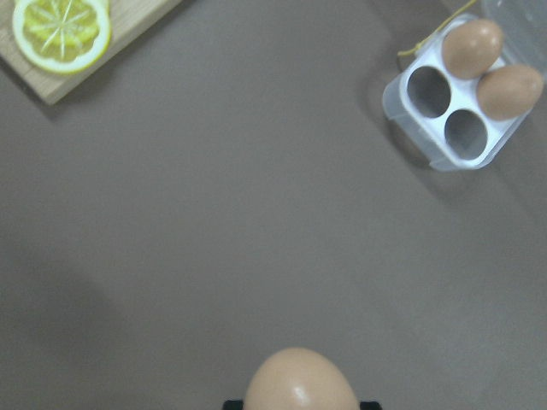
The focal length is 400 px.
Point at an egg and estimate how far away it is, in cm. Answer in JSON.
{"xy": [297, 379], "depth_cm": 14.1}
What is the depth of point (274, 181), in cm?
31.7
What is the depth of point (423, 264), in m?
0.35
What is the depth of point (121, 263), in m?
0.29
